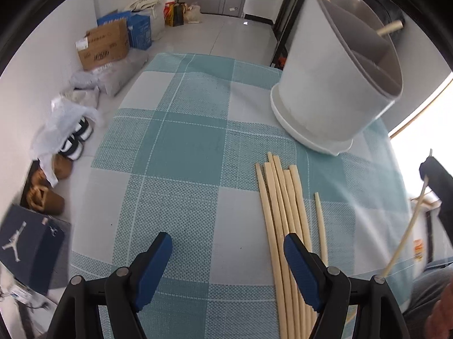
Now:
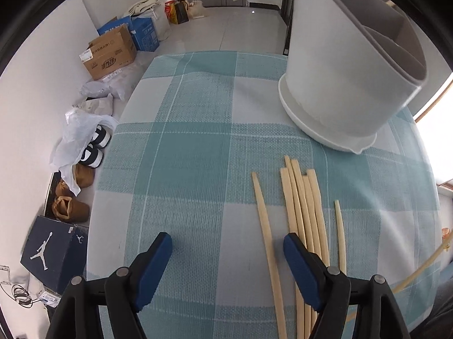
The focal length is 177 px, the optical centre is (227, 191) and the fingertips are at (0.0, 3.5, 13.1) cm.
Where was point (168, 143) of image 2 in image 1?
[169, 130]
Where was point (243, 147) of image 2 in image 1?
[237, 141]
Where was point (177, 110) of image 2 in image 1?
[178, 103]
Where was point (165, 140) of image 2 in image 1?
[166, 128]
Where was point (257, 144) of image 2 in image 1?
[249, 140]
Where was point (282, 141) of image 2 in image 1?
[270, 139]
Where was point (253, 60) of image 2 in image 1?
[249, 69]
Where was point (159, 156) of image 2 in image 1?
[159, 141]
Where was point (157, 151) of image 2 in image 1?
[157, 137]
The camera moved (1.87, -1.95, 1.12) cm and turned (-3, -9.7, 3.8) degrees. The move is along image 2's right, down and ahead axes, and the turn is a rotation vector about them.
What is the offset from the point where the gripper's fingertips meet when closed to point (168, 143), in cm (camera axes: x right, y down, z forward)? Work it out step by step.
Same point in image 1: (169, 130)
Lens distortion: small
Corrected for the turn = (169, 130) rotated by (3, 9.7, -3.8) degrees = (196, 125)
Shift in x = 196 - 168 = 28 px
Pixels from centre = 196 - 227 = -31 px
Depth = (focal length · move right - pixels from centre · move ahead) / shift = (177 · 1.87 - (-31) · 1.12) / 28 = (330.99 - (-34.72)) / 28 = 365.71 / 28 = 13.1 cm
Right of the camera ≈ -4.6 cm
Down from the camera ≈ -3.8 cm
From the fingertips = (right, down, depth) - fingertips = (-4.6, -3.8, 13.1) - (0.0, 3.5, 13.1) = (-4.6, -7.3, 0.0) cm
Is that point where the fingertips would close? no
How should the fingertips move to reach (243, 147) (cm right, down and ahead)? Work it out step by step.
Same point in image 1: (237, 141)
Lens distortion: small
Corrected for the turn = (237, 141) rotated by (3, 9.7, -3.8) degrees = (264, 128)
Shift in x = 264 - 243 = 21 px
Pixels from centre = 264 - 227 = 37 px
Depth = (focal length · move right - pixels from centre · move ahead) / shift = (177 · 1.87 - 37 · 1.12) / 21 = (330.99 - 41.44) / 21 = 289.55 / 21 = 13.8 cm
Right of the camera ≈ 1.3 cm
Down from the camera ≈ -3.6 cm
From the fingertips = (right, down, depth) - fingertips = (1.3, -3.6, 13.8) - (0.0, 3.5, 13.1) = (1.3, -7.1, 0.7) cm
Is that point where the fingertips would close? no
